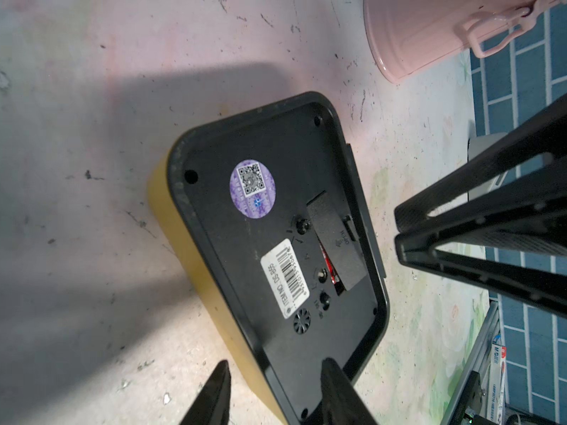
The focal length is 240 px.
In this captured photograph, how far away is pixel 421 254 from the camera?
10.8 centimetres

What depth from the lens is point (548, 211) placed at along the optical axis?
0.08 m

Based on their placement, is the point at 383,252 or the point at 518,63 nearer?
the point at 383,252

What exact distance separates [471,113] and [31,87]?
57.5 centimetres

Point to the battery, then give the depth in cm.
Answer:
[327,265], 13.2 cm

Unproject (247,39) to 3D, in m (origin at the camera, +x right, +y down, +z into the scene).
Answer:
(-0.021, -0.093, 0.141)

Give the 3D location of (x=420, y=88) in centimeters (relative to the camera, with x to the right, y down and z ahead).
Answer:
(16.7, -14.0, 30.2)

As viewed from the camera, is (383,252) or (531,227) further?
(383,252)

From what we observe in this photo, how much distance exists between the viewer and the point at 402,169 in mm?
265

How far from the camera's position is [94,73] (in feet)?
0.31

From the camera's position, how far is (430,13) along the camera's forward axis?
0.20 m

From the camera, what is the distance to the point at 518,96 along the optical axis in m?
0.46

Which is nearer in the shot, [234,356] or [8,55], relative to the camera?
[8,55]

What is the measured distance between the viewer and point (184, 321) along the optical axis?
111 millimetres

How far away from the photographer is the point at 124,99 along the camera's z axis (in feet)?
0.33

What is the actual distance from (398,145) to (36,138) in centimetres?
27.9

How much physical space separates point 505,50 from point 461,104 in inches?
6.16

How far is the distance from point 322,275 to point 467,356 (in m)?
0.45
